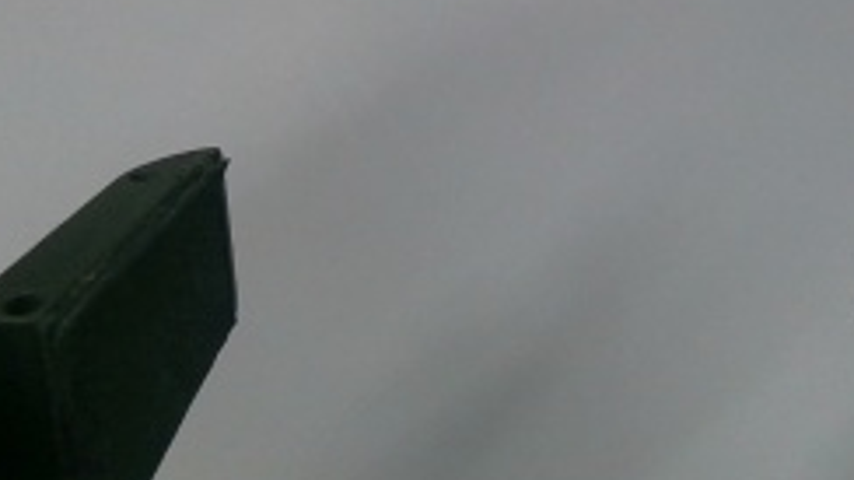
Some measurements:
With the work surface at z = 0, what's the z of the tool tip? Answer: Around 6.3 centimetres.
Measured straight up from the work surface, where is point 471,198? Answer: Around 0.0 centimetres.
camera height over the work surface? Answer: Around 16.1 centimetres.
